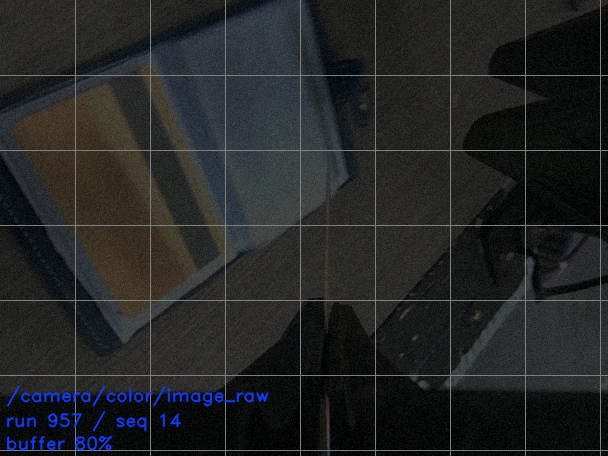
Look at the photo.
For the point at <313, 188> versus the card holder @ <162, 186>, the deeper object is the point at <313, 188>.
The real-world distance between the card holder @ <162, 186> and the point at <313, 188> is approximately 79 millimeters.
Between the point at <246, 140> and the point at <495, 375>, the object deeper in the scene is the point at <495, 375>.
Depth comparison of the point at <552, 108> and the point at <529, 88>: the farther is the point at <529, 88>.
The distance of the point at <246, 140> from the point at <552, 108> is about 123 millimeters.
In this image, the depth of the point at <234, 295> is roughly 257 millimeters.
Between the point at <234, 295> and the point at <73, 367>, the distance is 78 millimeters.
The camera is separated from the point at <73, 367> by 212 millimeters.
